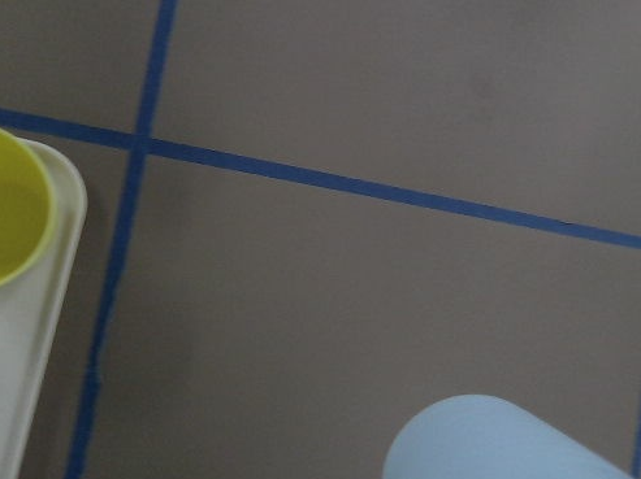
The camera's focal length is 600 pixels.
Which of point (96, 110) or point (558, 258) is the shorter distance from the camera?
1. point (558, 258) 2. point (96, 110)
Answer: 2
If I'm looking through this camera, how far away is point (293, 397)?
1. 827mm 2. 388mm 3. 182mm
Answer: 2
Point (624, 210) or point (18, 444): which one is nearer the camera?
1. point (624, 210) 2. point (18, 444)
Answer: 2
What's the camera depth reading for point (449, 117)?
1. 246mm 2. 425mm
Answer: 2
Give me the depth of point (187, 155).
1. 379mm 2. 825mm
Answer: 1
